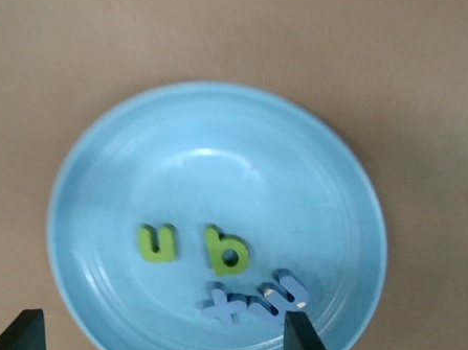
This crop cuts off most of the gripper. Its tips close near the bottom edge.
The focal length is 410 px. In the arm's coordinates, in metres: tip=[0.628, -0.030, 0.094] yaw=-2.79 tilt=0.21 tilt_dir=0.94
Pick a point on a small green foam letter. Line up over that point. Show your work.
Small green foam letter: pixel (157, 245)
Going straight down, the gripper lands at: (199, 249)
Offset right in the image ≈ -0.028 m
Offset up in the image ≈ 0.002 m
Image right, in the arm's axes = (cos(yaw), sin(yaw)) = (cos(-2.79), sin(-2.79)) = (-0.939, -0.344)
Image up, in the arm's axes = (-sin(yaw), cos(yaw)) = (0.344, -0.939)
Move = offset right × image right + offset up × image up = -0.028 × (-0.939, -0.344) + 0.002 × (0.344, -0.939) = (0.027, 0.008) m
New position = tip + move = (0.628, -0.030) + (0.027, 0.008) = (0.655, -0.022) m
Length of the move = √(0.027² + 0.008²) = 0.028 m
Lined up already (within 0.02 m)? 0.028 ≥ 0.02, so no
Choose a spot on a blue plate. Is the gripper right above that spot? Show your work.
Blue plate: pixel (190, 156)
Going straight down, the gripper lands at: (199, 249)
Offset right in the image ≈ -0.005 m
Offset up in the image ≈ 0.059 m
Image right, in the arm's axes = (cos(yaw), sin(yaw)) = (cos(-2.79), sin(-2.79)) = (-0.939, -0.344)
Image up, in the arm's axes = (-sin(yaw), cos(yaw)) = (0.344, -0.939)
Move = offset right × image right + offset up × image up = -0.005 × (-0.939, -0.344) + 0.059 × (0.344, -0.939) = (0.025, -0.054) m
New position = tip + move = (0.628, -0.030) + (0.025, -0.054) = (0.653, -0.084) m
Length of the move = √(0.025² + (-0.054)²) = 0.060 m
Lined up (within 0.02 m)? 0.060 ≥ 0.02, so no
